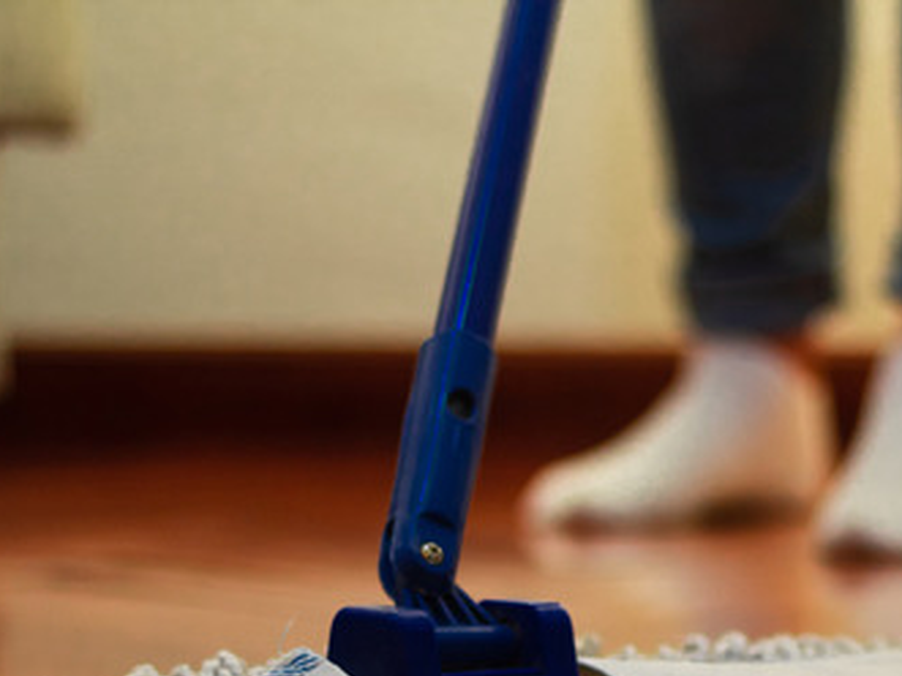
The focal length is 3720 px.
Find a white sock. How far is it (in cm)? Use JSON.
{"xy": [701, 448], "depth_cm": 252.4}
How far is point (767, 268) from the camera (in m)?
2.557
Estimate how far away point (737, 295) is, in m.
2.567
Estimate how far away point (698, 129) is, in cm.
254.5
